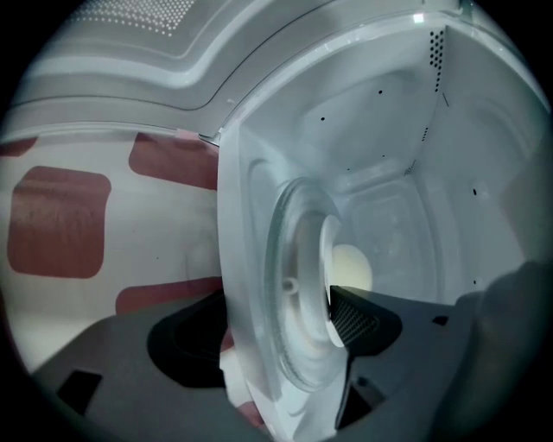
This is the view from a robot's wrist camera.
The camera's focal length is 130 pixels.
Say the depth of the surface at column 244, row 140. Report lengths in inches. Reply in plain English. The surface at column 244, row 140 appears at a camera distance of 3.5 in.
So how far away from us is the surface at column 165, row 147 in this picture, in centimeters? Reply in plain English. The estimated depth of the surface at column 165, row 147 from the camera is 8.0 cm.
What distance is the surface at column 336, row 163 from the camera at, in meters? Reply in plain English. In camera coordinates, the surface at column 336, row 163 has a depth of 0.182 m.
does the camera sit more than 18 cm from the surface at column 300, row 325 Nope.
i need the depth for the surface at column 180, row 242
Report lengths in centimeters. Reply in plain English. Measured from the camera, the surface at column 180, row 242 is 8.0 cm away.
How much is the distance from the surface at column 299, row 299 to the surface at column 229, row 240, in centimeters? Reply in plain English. The Euclidean distance from the surface at column 299, row 299 to the surface at column 229, row 240 measures 6.1 cm.
